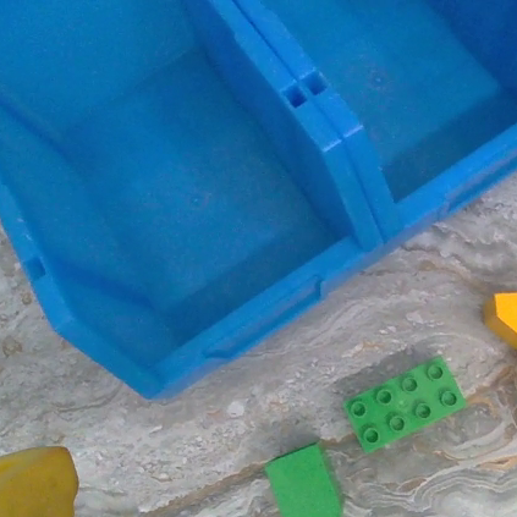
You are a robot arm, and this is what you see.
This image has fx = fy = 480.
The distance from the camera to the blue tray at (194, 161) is 33.9 centimeters.
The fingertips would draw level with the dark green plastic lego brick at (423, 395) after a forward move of 15.2 centimeters.
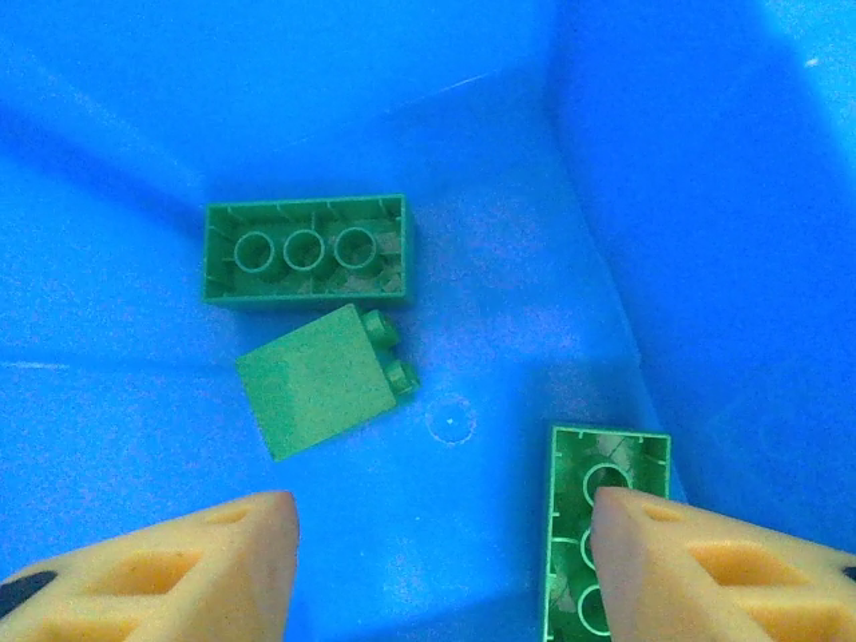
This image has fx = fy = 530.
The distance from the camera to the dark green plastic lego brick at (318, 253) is 16.7 centimeters.
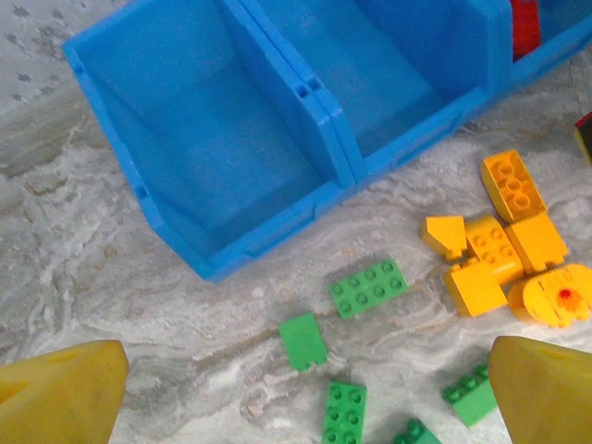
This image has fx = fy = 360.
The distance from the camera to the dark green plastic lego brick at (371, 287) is 31.9 centimeters.
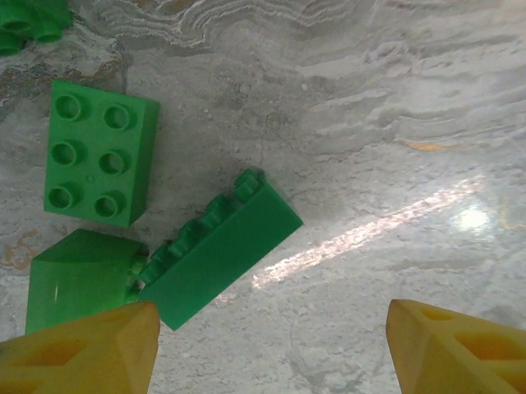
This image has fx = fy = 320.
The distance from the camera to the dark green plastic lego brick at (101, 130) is 11.3 centimeters.
